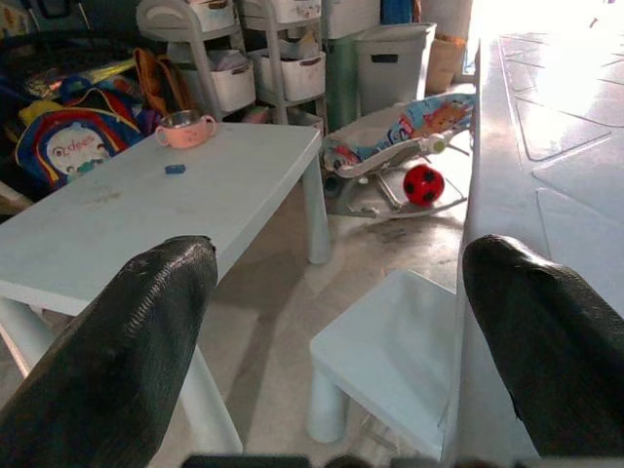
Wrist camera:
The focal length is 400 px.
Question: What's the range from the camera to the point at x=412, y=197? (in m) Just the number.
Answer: 1.428

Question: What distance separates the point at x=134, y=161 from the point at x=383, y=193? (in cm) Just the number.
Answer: 85.7

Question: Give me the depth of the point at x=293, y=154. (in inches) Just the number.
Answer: 35.5

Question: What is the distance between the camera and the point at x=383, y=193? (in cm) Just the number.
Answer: 145.6

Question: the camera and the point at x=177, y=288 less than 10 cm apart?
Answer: Yes.

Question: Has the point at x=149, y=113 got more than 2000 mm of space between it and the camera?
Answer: No.

